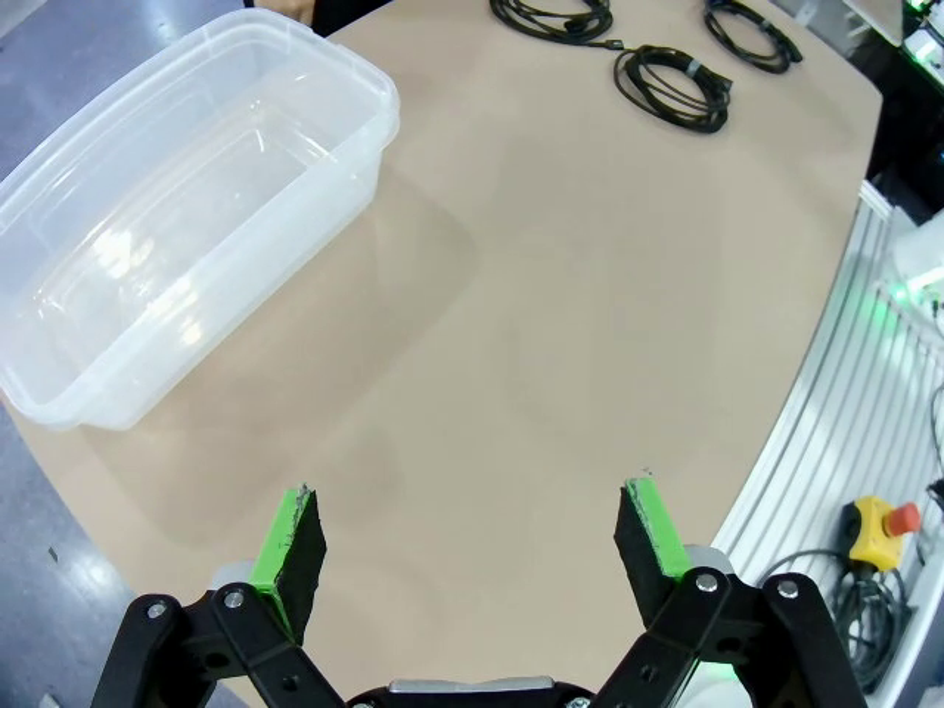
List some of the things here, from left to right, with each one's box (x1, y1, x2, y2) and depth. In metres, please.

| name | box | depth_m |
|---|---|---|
| clear plastic container | [0, 9, 398, 429] | 0.389 |
| coiled black cable | [614, 46, 732, 134] | 0.520 |
| coiled black cable | [704, 0, 802, 74] | 0.617 |
| coiled black cable | [758, 549, 912, 693] | 0.499 |

